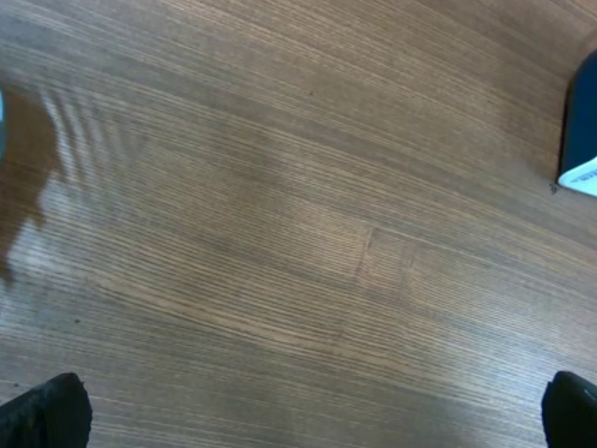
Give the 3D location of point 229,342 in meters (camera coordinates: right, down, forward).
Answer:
(-0.044, 0.076, 0.293)

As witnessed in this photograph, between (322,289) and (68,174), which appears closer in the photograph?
(68,174)

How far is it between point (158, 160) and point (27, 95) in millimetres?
84

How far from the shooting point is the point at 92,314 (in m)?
0.275

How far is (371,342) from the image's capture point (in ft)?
1.040

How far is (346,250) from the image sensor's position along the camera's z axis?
0.322 m

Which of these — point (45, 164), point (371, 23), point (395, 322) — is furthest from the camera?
point (371, 23)

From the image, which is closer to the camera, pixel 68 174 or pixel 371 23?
pixel 68 174

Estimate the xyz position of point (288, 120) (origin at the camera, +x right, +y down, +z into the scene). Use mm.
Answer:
(-7, -72, 323)

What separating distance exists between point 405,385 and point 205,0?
0.989 ft

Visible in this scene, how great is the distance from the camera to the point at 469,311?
0.340 m

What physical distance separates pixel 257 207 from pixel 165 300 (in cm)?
8.3

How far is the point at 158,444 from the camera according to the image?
0.274m

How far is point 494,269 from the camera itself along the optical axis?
351 millimetres

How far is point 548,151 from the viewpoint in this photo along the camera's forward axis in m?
0.380

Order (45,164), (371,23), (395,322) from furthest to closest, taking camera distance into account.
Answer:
(371,23), (395,322), (45,164)

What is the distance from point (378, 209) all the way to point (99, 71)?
20.6 centimetres

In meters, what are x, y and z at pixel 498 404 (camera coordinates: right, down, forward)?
(0.153, 0.138, 0.337)

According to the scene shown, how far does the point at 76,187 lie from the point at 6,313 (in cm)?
8.1

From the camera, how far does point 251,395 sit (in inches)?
11.50

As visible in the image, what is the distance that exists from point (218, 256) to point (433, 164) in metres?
0.177

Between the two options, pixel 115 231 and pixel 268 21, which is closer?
pixel 115 231

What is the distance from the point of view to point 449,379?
329 millimetres
